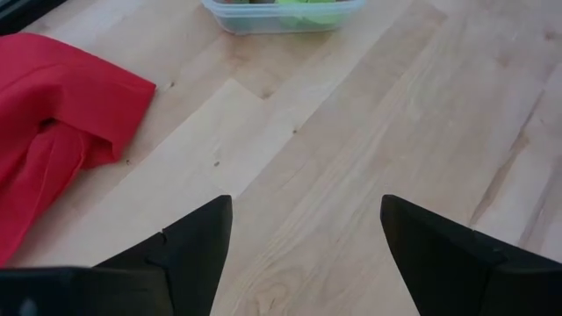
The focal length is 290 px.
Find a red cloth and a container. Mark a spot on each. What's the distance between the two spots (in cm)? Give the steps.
Red cloth: at (75, 102), depth ≈ 23.5 cm
Container: at (293, 17), depth ≈ 29.3 cm
Offset in the image plane ≈ 21.0 cm
Depth offset = 29.3 − 23.5 = 5.8 cm
Straight-line distance = √(offset in the image plane² + depth offset²) = √(21.0² + 5.8²) = 21.8 cm
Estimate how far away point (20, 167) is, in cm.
23.9
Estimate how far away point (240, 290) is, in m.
0.241
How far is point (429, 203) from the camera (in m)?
0.279
